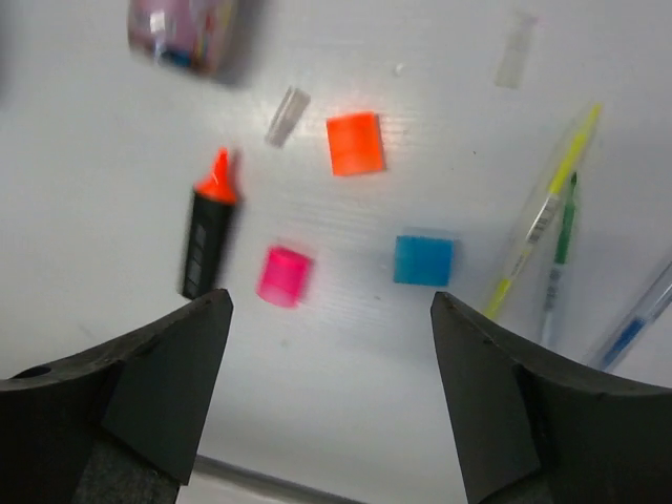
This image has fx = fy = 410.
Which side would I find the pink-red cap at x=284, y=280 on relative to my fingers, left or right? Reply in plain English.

It's left for the pink-red cap at x=284, y=280.

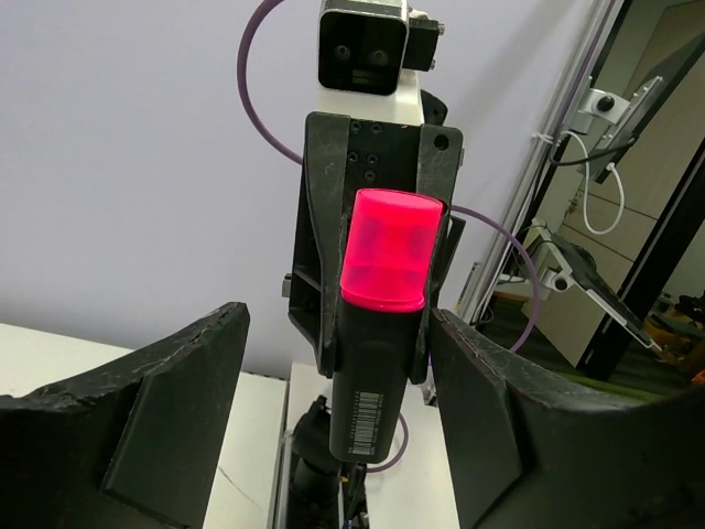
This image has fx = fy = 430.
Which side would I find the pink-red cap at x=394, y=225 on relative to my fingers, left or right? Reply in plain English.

It's right for the pink-red cap at x=394, y=225.

